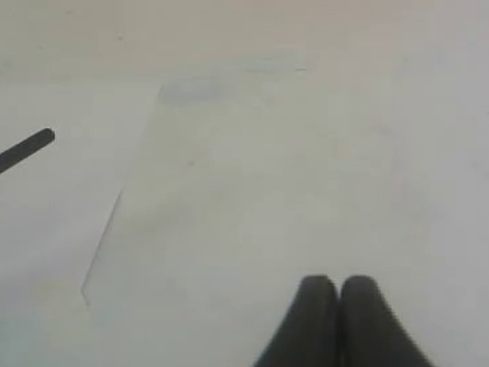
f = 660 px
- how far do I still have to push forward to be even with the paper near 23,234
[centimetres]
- About 22.5 cm
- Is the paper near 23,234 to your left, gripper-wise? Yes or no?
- Yes
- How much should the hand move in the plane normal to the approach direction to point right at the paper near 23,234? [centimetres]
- Left by 16.4 cm, down by 9.5 cm
